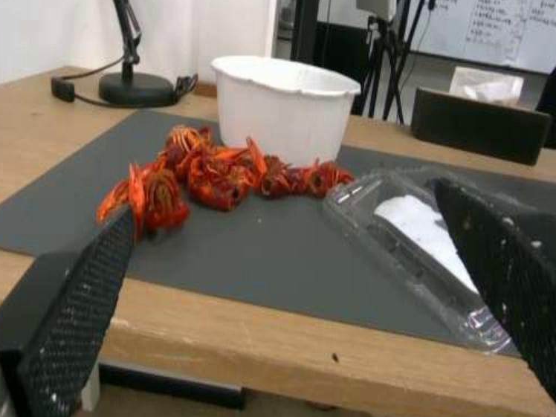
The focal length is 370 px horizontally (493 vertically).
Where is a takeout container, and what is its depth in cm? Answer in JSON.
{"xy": [288, 104], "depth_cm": 45.7}
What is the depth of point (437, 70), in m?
2.56
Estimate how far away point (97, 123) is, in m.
0.57
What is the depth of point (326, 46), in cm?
264.8
